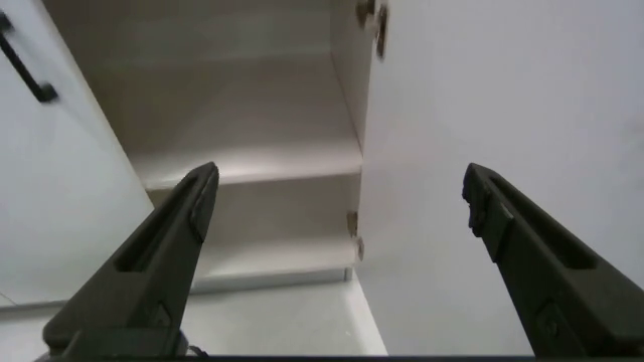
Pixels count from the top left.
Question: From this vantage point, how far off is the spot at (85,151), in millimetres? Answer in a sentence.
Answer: The z-distance from the camera to the spot at (85,151) is 458 mm.

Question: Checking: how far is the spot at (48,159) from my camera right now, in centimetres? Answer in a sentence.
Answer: The camera is separated from the spot at (48,159) by 46.3 cm.

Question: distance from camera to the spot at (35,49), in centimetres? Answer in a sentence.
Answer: In camera coordinates, the spot at (35,49) has a depth of 36.4 cm.

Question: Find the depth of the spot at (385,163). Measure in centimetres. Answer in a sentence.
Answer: In this image, the depth of the spot at (385,163) is roughly 43.6 cm.

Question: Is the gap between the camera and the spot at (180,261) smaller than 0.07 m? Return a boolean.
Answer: False

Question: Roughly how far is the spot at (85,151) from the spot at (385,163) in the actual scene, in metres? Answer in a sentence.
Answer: The estimated distance from the spot at (385,163) to the spot at (85,151) is 0.417 m.

